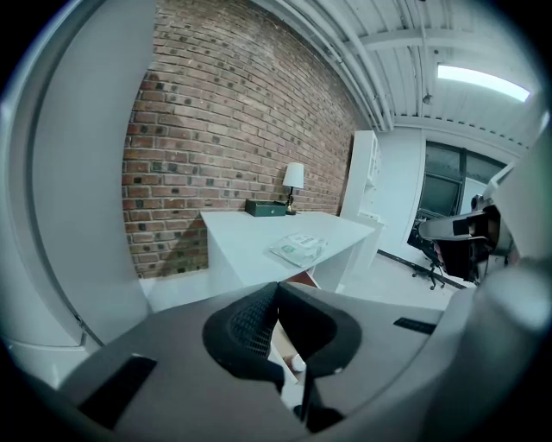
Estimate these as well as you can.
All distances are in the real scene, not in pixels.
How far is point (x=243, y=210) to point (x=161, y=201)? Straight line: 0.509 m.
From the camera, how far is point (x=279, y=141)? Estimated at 0.921 m.
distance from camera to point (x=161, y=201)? Maybe 0.558 m.
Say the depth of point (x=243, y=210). The camera is 0.902 m from point (x=243, y=210).
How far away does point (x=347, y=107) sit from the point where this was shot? That's 1.416 m.
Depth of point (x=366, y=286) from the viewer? Estimated at 1.387 m.
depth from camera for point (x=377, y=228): About 1.478 m.
